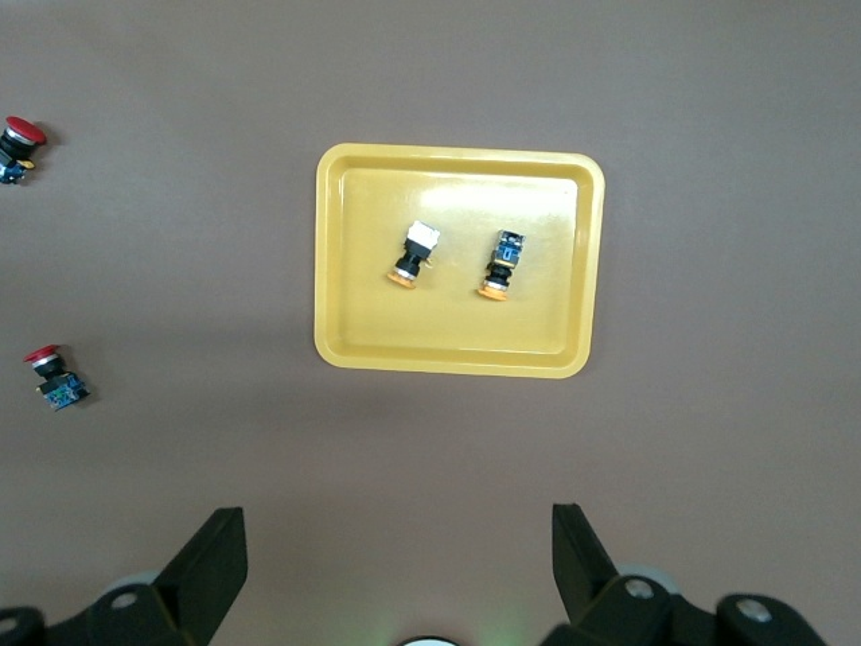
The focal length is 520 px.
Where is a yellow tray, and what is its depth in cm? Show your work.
Location: (471, 194)
Opposite edges: (316, 254), (596, 267)
Apparent size = sqrt((596 - 316)^2 + (267 - 254)^2) = 280 px
Physical size: about 33.2 cm
Depth = focal length * physical size / apparent size = 520 * 33.2 / 280 = 61.7 cm
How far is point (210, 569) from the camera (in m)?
0.125
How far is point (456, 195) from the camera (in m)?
0.632
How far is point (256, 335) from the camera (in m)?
0.666
